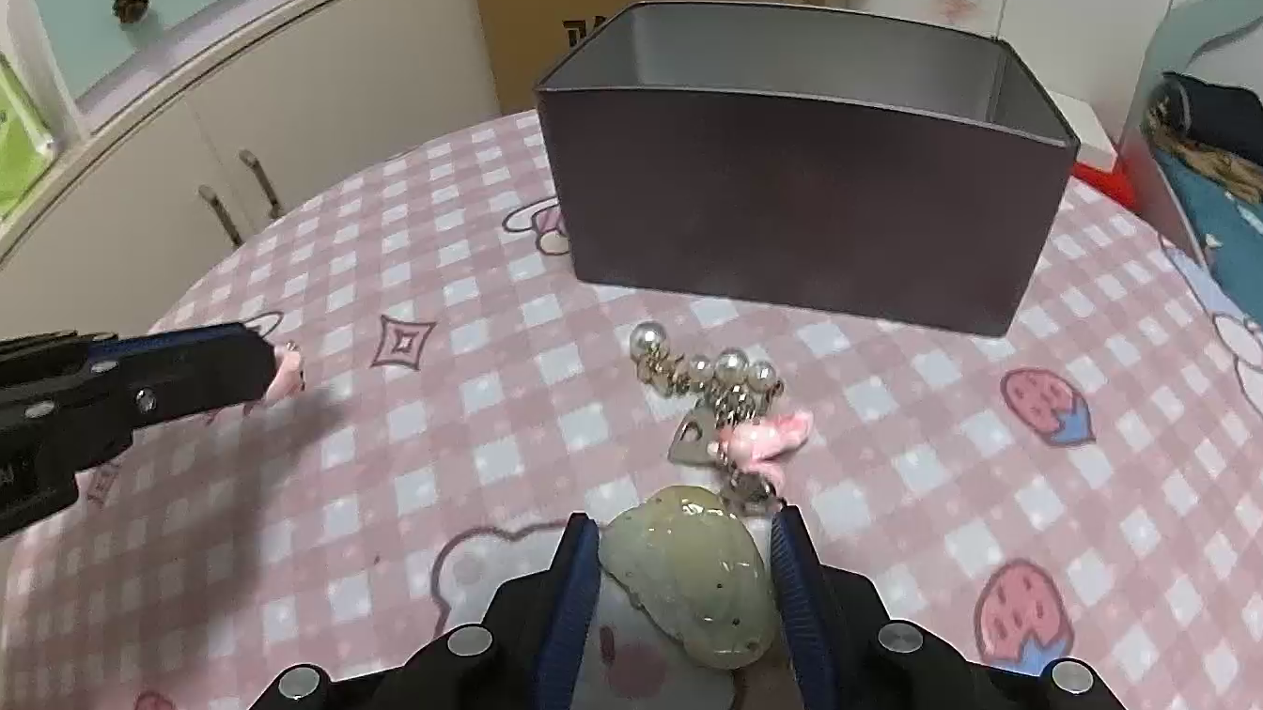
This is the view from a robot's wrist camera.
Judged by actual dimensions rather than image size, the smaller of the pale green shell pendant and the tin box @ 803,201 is the pale green shell pendant.
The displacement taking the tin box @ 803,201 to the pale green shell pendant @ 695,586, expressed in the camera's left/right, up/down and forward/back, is 2.9 cm left, 8.9 cm down and 2.9 cm back.
